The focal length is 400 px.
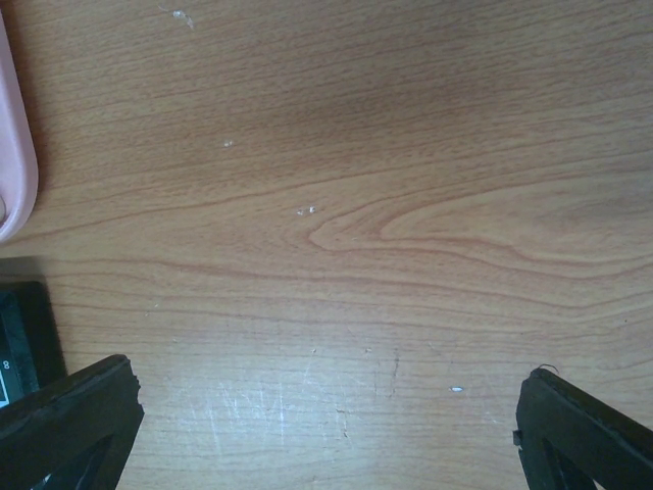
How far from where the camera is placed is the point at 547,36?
0.416 ft

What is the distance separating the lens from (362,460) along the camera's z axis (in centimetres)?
16.6

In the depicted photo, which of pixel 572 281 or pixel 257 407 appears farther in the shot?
pixel 257 407

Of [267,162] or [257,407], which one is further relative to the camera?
[257,407]

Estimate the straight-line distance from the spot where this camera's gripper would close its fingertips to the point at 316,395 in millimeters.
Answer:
73

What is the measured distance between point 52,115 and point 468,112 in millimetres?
157

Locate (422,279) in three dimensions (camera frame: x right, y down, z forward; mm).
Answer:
(35, 13, 148)

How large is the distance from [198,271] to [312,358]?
0.189 ft

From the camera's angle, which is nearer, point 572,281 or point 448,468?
point 572,281

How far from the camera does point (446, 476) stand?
0.531 ft

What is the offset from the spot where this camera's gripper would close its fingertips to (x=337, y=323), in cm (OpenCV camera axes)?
(0.3, -0.3, 6.0)

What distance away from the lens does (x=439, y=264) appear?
0.15 metres

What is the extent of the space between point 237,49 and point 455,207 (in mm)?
96

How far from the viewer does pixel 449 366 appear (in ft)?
0.50

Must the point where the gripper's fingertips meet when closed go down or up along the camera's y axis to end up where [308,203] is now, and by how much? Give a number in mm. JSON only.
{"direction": "up", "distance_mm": 49}

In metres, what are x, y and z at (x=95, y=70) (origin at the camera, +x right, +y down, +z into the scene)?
(-0.088, -0.066, 0.150)

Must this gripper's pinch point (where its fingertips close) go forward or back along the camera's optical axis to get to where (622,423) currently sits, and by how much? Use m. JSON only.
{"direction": "back", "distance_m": 0.029}

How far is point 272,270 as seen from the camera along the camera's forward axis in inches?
6.11

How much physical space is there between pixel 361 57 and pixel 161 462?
0.19 m

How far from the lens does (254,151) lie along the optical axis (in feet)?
0.48

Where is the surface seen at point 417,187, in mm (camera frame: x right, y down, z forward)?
(32, -20, 142)

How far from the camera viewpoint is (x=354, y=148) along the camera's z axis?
142 mm

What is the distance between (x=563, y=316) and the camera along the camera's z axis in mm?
143
